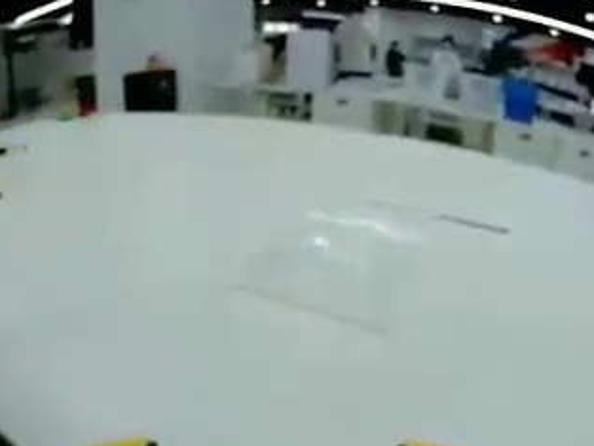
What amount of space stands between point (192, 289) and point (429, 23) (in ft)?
19.573

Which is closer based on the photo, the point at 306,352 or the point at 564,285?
the point at 306,352

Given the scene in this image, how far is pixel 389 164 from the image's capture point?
35.07 inches

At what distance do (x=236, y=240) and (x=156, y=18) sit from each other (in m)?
2.723

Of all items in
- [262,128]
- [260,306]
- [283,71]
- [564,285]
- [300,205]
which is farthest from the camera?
[283,71]

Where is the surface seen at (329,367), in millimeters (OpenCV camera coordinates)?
(27, 115, 307)

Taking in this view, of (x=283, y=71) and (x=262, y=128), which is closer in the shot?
(x=262, y=128)

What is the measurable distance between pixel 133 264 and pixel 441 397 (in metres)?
0.349

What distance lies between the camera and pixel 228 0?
2820 mm

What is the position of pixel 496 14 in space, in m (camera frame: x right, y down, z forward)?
(2.961, -3.111, 4.840)

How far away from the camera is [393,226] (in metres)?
0.568

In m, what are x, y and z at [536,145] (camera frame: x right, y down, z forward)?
(1.471, -0.498, 2.134)

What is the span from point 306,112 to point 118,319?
8.328ft

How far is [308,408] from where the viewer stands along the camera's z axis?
0.874 feet

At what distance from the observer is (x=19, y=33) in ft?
13.178

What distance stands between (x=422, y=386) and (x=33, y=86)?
5812mm

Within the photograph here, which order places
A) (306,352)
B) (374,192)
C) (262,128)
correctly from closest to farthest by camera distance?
1. (306,352)
2. (374,192)
3. (262,128)

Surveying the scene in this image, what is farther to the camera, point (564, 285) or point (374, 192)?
point (374, 192)

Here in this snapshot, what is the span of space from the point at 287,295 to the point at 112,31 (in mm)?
3136

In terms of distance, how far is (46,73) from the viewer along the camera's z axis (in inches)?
171.17

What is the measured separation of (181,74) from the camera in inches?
105.53

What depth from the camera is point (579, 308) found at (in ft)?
1.283

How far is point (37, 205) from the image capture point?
0.587 metres
